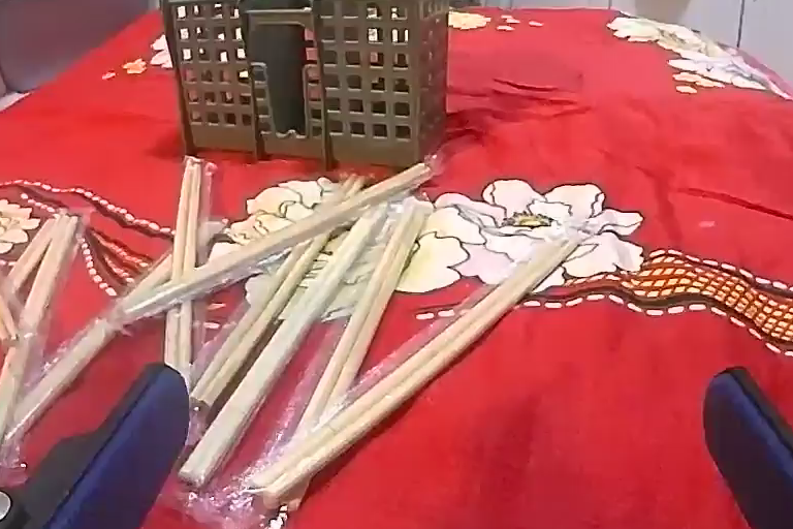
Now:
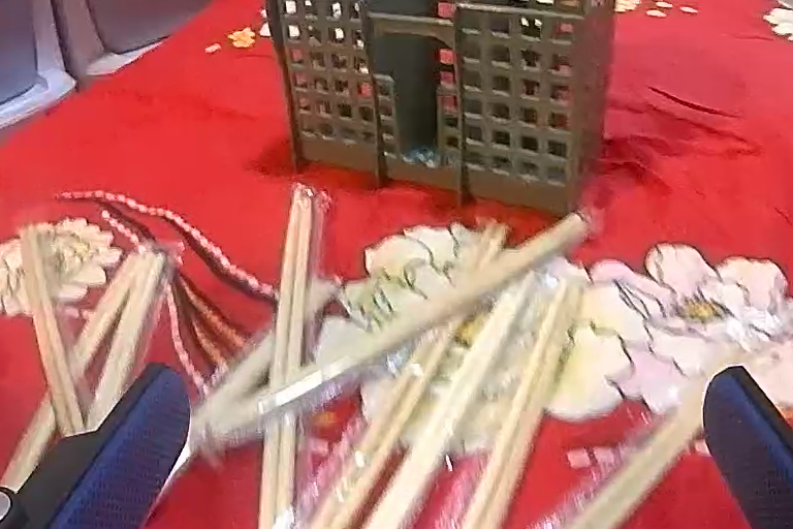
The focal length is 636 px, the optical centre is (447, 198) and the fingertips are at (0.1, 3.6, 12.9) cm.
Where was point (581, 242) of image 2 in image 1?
[426, 182]
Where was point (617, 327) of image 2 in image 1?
[457, 234]
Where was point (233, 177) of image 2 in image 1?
[134, 162]
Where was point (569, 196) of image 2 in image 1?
[415, 151]
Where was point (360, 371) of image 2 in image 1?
[243, 269]
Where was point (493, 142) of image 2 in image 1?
[349, 109]
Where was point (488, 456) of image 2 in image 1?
[349, 319]
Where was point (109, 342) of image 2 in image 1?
[34, 274]
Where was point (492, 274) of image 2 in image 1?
[350, 203]
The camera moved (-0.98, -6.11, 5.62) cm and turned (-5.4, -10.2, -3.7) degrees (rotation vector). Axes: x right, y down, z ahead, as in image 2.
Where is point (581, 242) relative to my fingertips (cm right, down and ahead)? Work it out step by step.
In image 1: (426, 182)
Lens distortion: small
Corrected for the turn = (426, 182) rotated by (5.4, 10.2, 3.7) degrees = (543, 123)
Shift in y = 123 - 242 = -119 px
Pixels from centre = 123 - 198 = -75 px
Depth = (focal length × move down - pixels from centre × move ahead) / shift = (636 × (-6.11) - (-75) × 5.62) / (-119) = (-3885.96 - (-421.5)) / (-119) = -3464.46 / (-119) = 29.1 cm
Right of the camera ≈ 6.3 cm
Down from the camera ≈ 2.1 cm
From the fingertips = (right, down, depth) - fingertips = (6.3, 2.1, 29.1) - (0.1, 3.6, 12.9) = (6.2, -1.5, 16.2) cm
Would the fingertips close on that exact spot? no
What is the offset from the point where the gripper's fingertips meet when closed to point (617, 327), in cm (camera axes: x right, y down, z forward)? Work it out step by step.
In image 1: (457, 234)
Lens distortion: small
Corrected for the turn = (457, 234) rotated by (5.4, 10.2, 3.7) degrees = (571, 178)
Shift in y = 178 - 327 = -149 px
Pixels from centre = 178 - 198 = -20 px
Depth = (focal length × move down - pixels from centre × move ahead) / shift = (636 × (-6.11) - (-20) × 5.62) / (-149) = (-3885.96 - (-112.4)) / (-149) = -3773.56 / (-149) = 25.3 cm
Right of the camera ≈ 7.1 cm
Down from the camera ≈ 5.3 cm
From the fingertips = (right, down, depth) - fingertips = (7.1, 5.3, 25.3) - (0.1, 3.6, 12.9) = (7.0, 1.7, 12.4) cm
Would the fingertips close on that exact spot? no
